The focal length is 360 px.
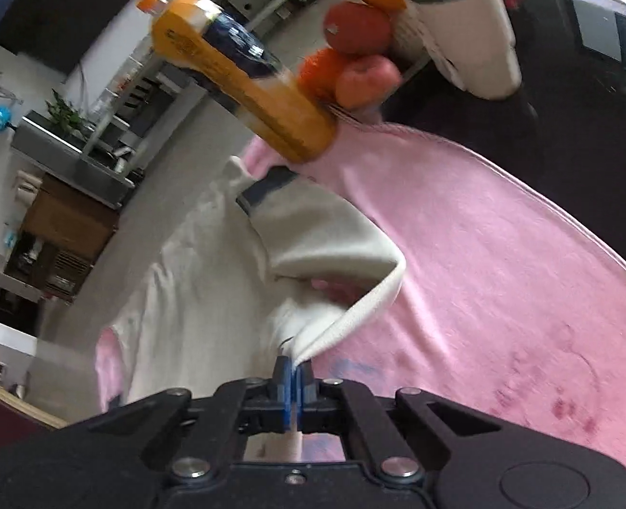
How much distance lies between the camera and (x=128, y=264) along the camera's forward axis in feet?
5.775

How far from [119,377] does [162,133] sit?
6.594ft

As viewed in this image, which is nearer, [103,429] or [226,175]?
[103,429]

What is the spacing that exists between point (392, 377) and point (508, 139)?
228 millimetres

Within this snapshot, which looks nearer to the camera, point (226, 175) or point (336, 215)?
point (336, 215)

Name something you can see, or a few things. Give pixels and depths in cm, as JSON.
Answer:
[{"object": "orange drink bottle", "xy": [242, 83], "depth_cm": 35.7}, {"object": "white holder", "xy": [472, 44], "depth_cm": 26.2}, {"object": "pink blanket", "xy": [506, 260], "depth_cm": 23.6}]

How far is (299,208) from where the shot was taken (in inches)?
15.67

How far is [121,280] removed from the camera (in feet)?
5.733

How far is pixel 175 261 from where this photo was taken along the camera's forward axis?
54.3 centimetres

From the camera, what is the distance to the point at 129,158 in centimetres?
207.9

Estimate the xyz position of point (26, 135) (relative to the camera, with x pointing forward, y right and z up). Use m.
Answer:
(1.614, -1.769, 0.794)

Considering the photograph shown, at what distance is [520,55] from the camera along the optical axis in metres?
0.302

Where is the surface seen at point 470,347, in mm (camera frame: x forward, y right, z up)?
(227, 110, -63)

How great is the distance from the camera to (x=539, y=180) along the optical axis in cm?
24.3

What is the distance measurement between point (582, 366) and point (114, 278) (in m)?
2.118

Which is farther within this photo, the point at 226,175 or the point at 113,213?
the point at 113,213

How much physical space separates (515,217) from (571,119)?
118 millimetres

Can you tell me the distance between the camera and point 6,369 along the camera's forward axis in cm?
254.7
